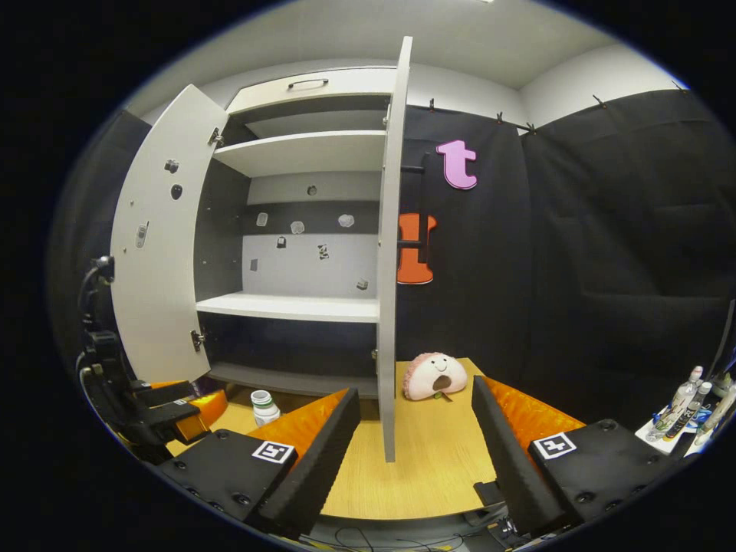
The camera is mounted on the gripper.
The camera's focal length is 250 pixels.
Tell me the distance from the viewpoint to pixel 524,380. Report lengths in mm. Around 948 millimetres.
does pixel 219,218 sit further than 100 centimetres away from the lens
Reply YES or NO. NO
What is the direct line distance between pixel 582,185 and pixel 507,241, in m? The distance is about 0.475 metres.
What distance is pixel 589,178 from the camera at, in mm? Roughly 623 millimetres.
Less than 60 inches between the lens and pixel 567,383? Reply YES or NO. YES
